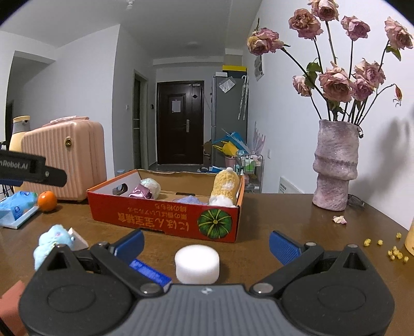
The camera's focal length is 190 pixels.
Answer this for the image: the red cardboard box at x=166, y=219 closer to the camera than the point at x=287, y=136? Yes.
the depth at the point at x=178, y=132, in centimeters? 469.4 centimeters.
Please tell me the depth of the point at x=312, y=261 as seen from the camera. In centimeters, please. 7.0 centimeters, roughly.
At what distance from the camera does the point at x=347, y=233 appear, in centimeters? I'd say 33.3 centimeters.
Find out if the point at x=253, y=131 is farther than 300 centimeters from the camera No.
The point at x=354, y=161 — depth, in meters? It's roughly 0.392 meters from the lens.
